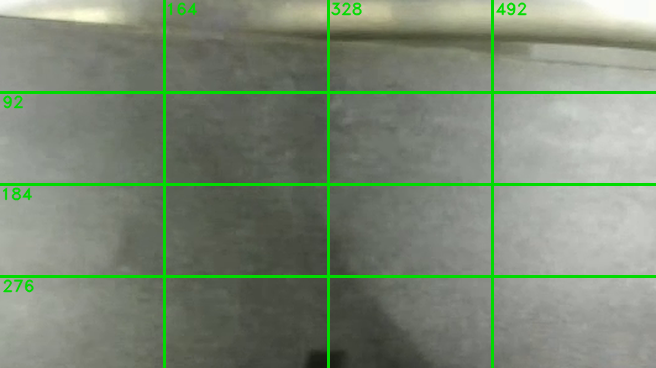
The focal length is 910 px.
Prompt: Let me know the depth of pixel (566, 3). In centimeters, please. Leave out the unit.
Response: 29.6

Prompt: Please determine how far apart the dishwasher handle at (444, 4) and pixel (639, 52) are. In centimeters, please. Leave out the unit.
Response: 7.0

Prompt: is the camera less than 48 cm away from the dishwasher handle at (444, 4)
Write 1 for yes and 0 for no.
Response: 1

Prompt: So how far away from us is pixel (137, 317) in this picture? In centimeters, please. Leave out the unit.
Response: 20.5

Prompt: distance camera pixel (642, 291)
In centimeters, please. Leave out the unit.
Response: 19.6

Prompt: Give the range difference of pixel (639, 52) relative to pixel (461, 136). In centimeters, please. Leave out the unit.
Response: 10.1

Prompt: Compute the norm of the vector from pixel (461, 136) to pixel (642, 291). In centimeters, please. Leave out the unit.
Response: 5.4

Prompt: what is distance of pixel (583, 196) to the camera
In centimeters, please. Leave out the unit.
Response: 20.1

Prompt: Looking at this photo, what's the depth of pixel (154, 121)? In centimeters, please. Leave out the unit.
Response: 21.3

